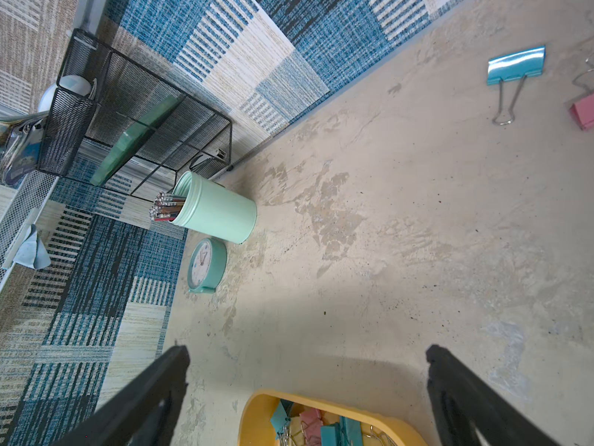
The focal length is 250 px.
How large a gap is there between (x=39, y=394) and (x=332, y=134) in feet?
2.775

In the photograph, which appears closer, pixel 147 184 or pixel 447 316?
pixel 447 316

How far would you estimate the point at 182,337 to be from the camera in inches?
26.13

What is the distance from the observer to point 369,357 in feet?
1.023

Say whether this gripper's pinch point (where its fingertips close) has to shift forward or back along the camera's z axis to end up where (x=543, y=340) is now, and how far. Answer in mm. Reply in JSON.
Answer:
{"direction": "forward", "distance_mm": 116}

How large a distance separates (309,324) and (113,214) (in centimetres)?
71.2

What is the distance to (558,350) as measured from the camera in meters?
0.204

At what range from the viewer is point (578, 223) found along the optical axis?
0.707 feet

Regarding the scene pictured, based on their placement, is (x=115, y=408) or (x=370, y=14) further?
(x=370, y=14)

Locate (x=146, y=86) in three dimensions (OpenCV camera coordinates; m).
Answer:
(-0.334, -0.283, 0.569)

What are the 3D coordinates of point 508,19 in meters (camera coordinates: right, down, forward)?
(0.276, -0.247, 0.314)

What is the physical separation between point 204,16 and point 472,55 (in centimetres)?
44.0

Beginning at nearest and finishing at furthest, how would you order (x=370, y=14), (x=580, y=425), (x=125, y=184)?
(x=580, y=425), (x=370, y=14), (x=125, y=184)

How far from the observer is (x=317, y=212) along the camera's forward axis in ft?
1.488

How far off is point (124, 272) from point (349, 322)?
0.717 meters

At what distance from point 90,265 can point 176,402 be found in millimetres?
814

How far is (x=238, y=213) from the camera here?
0.561m

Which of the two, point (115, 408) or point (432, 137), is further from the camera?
point (432, 137)

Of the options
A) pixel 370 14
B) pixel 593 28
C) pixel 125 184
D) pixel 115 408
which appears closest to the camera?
pixel 115 408

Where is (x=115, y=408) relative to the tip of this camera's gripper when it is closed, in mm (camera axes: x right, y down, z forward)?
(-52, -5, -28)

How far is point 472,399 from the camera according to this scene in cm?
6.9

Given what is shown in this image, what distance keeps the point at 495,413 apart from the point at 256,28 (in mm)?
560

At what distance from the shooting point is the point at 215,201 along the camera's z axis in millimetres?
525

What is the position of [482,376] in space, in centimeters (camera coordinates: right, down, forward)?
(17.7, 13.7, 23.3)

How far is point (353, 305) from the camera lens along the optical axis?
34.9 centimetres

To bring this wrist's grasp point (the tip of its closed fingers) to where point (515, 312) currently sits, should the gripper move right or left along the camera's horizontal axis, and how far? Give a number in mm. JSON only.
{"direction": "right", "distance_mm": 202}

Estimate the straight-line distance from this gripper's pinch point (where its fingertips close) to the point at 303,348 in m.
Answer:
0.321
